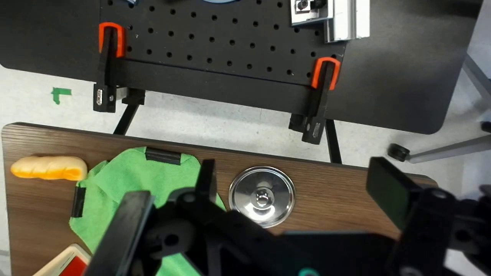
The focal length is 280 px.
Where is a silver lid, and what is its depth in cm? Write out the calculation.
Location: (261, 192)
Edge pixels: (235, 177), (291, 210)
Span in the image = √((291 − 235)² + (210 − 177)²) = 65 px
Actual span ≈ 9.7 cm
Depth = focal length × actual span / span in the image = 280 × 9.7 / 65 = 41.8 cm
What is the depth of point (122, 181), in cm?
40.0
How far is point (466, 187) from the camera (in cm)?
116.9
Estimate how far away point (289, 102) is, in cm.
38.3
